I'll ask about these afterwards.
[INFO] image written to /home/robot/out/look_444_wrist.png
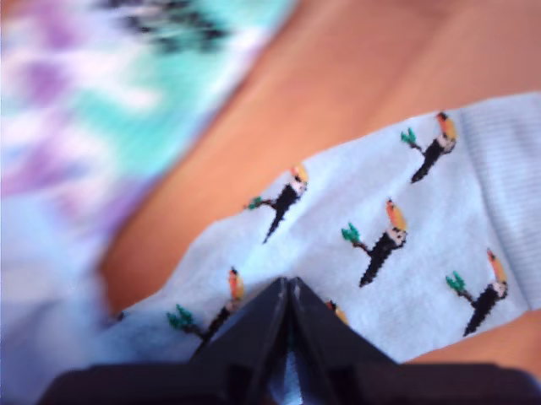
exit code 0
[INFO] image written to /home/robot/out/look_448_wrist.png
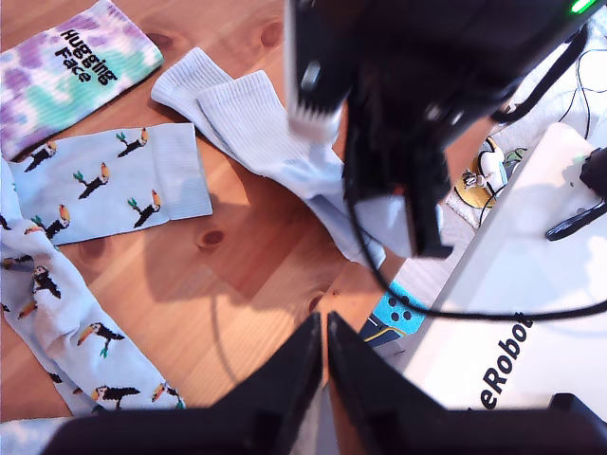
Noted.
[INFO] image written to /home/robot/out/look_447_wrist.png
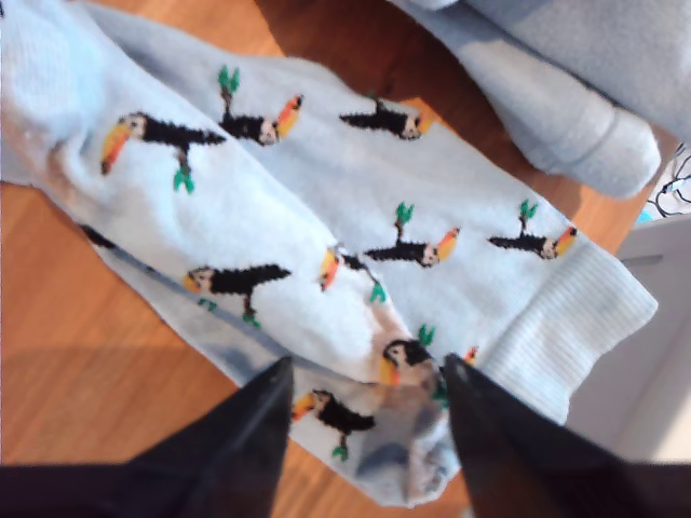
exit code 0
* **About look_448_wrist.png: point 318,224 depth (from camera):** 37.1 cm.
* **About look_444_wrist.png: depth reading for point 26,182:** 11.5 cm.
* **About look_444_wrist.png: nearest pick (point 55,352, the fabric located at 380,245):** Point 55,352.
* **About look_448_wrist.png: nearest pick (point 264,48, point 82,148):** Point 82,148.
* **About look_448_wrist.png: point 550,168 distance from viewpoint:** 47.5 cm.
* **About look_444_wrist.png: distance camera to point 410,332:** 12.6 cm.
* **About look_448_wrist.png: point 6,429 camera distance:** 23.9 cm.
